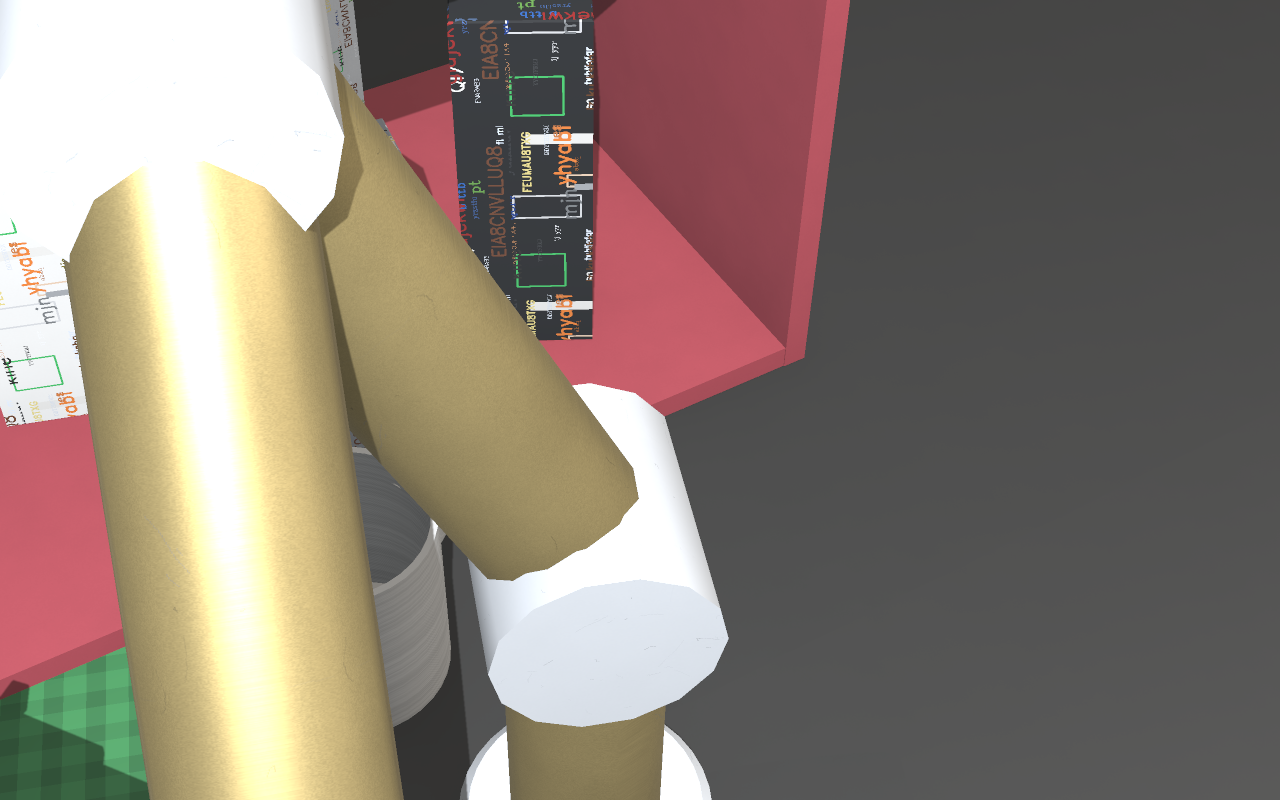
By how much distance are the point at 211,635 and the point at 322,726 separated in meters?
0.03

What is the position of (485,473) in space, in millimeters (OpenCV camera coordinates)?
(-43, 20, 490)

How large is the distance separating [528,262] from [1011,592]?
275mm

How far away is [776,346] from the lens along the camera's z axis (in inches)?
35.01

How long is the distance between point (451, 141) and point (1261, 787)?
1.791 ft

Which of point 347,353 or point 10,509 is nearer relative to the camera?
point 347,353

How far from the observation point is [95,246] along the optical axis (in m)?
0.38

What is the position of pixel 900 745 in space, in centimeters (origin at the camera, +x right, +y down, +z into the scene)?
(11.0, 14.6, 74.5)

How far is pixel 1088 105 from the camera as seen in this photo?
1.06m

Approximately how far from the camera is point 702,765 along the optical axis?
73.6cm

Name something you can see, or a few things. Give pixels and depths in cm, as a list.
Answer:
- box (527, 152): 80.0 cm

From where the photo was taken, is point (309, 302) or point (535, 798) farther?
point (535, 798)

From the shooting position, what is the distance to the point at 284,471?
390mm

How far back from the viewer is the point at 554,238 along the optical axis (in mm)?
838

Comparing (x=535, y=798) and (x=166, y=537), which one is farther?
(x=535, y=798)

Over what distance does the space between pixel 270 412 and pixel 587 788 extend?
27.6cm

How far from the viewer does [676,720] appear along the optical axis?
0.75 meters

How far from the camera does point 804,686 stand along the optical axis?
0.77 meters
